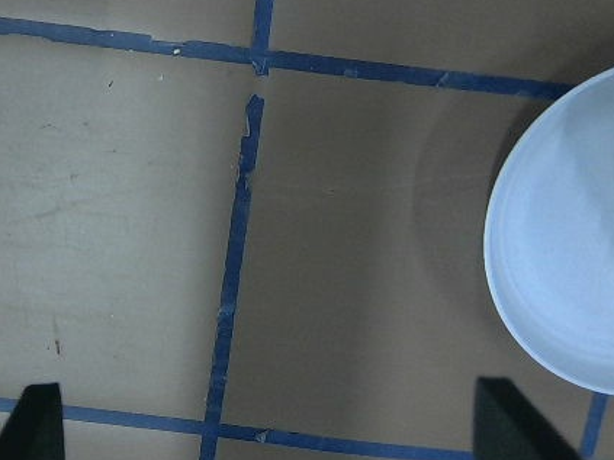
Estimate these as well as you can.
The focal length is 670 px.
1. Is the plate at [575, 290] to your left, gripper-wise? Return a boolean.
false
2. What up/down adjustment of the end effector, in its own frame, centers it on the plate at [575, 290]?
5.1 centimetres down
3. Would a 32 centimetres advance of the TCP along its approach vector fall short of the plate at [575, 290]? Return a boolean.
false
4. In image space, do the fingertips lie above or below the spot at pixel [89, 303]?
below
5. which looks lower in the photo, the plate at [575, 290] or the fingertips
the fingertips
